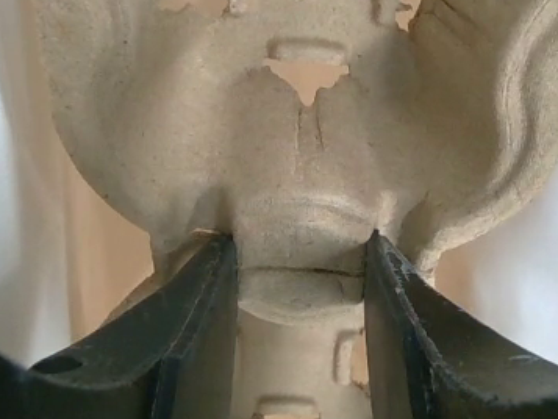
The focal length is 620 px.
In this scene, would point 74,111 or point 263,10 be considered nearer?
point 74,111

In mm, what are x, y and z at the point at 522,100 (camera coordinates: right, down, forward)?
(49, -22, 121)

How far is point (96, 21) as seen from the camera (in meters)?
0.113

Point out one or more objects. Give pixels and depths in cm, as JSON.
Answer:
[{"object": "pulp cup carrier", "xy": [327, 21], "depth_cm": 15.1}]

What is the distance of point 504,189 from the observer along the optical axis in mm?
129

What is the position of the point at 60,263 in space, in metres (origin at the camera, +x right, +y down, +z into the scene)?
(-0.097, 0.024, 0.279)

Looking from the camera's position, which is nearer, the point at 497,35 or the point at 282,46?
the point at 497,35

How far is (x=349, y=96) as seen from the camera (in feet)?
0.507

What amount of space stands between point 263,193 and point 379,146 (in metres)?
0.032

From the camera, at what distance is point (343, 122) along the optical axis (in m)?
0.150

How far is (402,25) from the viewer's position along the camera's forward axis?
0.155 m

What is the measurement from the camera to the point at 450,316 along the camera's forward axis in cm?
9.8

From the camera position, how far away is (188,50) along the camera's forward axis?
0.466ft

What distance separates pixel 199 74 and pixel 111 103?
0.089 feet

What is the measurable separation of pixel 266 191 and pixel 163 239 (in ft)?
0.085

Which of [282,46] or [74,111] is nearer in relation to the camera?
[74,111]

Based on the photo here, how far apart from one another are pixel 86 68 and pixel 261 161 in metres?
0.044

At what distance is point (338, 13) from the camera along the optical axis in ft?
0.493
